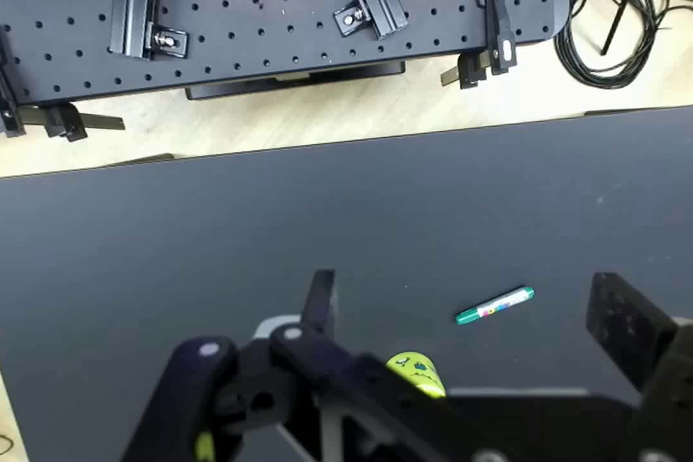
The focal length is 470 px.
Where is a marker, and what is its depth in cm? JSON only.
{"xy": [521, 294], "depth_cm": 68.8}
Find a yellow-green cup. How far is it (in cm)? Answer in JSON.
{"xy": [414, 366], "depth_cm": 66.5}
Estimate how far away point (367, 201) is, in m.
0.649
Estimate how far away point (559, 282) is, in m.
0.705
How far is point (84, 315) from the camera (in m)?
0.654
